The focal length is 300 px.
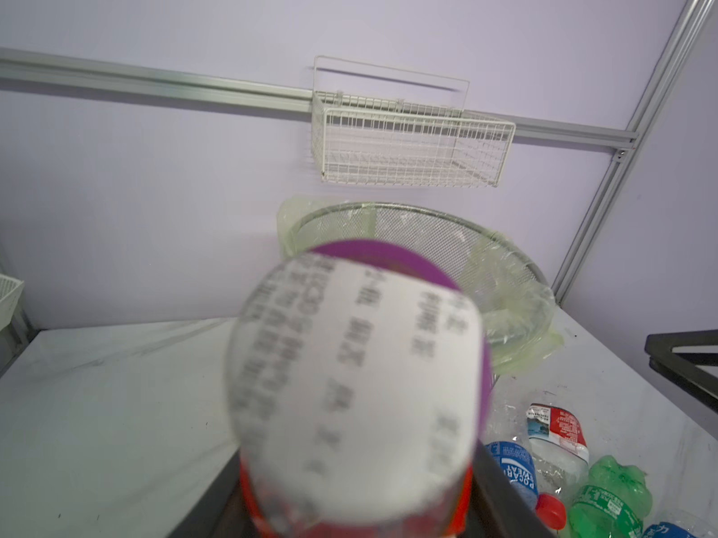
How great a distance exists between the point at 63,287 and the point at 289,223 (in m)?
0.508

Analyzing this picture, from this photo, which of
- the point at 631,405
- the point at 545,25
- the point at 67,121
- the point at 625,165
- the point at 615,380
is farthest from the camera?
the point at 625,165

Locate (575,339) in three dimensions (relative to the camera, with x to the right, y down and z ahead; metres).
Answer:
(0.493, 0.149, 0.681)

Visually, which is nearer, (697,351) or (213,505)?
(213,505)

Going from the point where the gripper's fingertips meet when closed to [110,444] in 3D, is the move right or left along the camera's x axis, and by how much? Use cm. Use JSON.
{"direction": "left", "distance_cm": 32.3}

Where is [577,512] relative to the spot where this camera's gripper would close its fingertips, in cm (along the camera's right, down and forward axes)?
(25.4, 21.7, 25.6)

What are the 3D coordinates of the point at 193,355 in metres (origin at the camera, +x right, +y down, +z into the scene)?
(-0.287, 0.141, 0.533)

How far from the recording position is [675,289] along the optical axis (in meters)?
0.606

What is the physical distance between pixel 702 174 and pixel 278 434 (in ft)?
2.790

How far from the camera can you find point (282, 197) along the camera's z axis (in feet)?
1.822

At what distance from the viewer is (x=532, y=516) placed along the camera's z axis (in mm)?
61

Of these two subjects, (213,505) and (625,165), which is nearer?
(213,505)

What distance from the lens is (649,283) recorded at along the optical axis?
2.135 ft

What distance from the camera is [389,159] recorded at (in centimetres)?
55.5

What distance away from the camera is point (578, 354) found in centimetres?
64.1

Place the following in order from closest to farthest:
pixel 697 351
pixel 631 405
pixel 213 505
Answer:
1. pixel 213 505
2. pixel 697 351
3. pixel 631 405

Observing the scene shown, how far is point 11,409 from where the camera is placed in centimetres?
42.5

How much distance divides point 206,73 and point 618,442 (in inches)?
32.42

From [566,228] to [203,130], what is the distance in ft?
2.705

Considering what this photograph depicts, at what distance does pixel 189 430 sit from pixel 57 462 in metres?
0.143

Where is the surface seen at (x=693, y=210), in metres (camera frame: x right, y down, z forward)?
(0.646, -0.106, 0.572)

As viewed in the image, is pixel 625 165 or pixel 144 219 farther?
pixel 625 165

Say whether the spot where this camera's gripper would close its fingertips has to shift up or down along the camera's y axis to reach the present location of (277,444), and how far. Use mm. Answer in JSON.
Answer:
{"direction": "up", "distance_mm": 18}

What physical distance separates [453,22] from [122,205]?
600 millimetres

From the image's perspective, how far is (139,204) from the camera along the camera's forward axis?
50.7 centimetres

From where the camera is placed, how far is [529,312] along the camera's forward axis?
0.796 ft

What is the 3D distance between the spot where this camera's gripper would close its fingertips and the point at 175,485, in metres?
0.404
